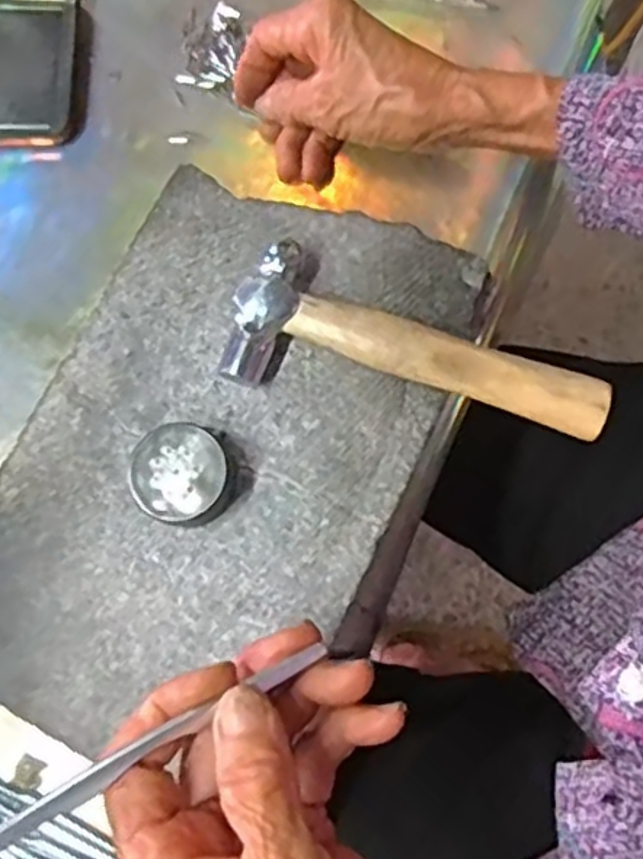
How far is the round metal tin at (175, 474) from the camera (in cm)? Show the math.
Endpoints: (128, 473), (234, 473)
Actual span ≈ 4.1 cm
Span in the image = 234 − 128 = 106 px
Focal length ≈ 840 px
Depth = focal length × actual span / span in the image = 840 × 4.1 / 106 = 32.5 cm
